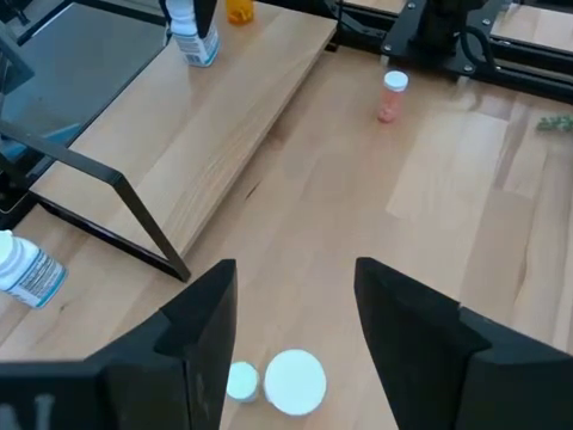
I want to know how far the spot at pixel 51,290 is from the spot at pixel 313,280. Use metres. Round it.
0.27 m.
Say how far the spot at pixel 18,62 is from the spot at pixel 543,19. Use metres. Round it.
1.40 m.
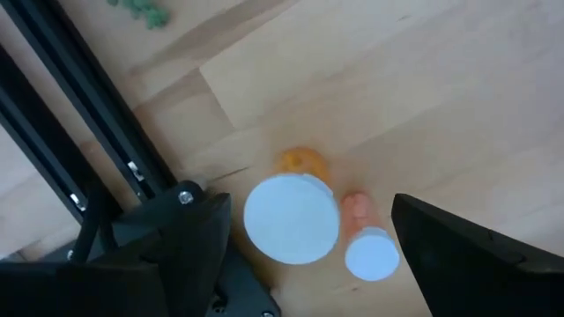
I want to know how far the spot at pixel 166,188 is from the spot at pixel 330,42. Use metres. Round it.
0.14 m.
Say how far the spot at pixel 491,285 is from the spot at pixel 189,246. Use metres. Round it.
0.07 m.
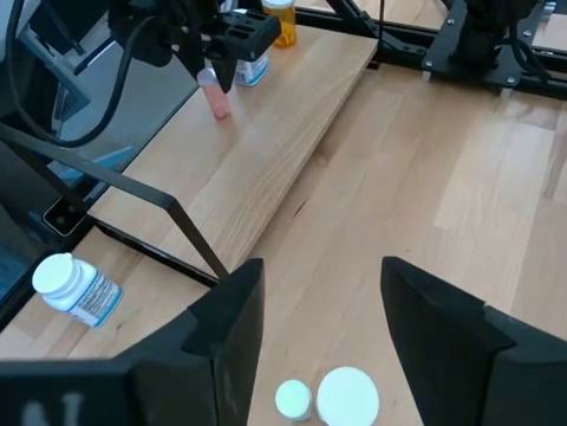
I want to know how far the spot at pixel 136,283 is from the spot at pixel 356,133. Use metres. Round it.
0.33 m.
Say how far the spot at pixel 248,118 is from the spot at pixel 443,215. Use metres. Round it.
0.26 m.
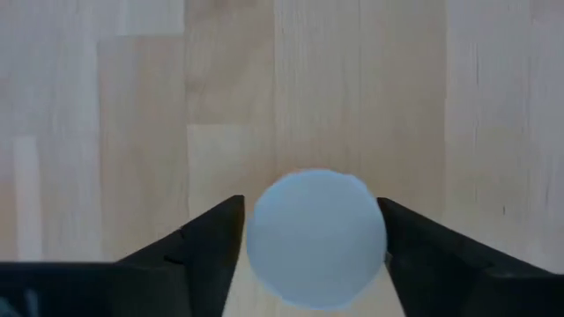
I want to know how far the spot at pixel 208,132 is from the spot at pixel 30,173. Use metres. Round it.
0.10 m.
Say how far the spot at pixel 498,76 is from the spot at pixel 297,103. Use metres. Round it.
0.11 m.
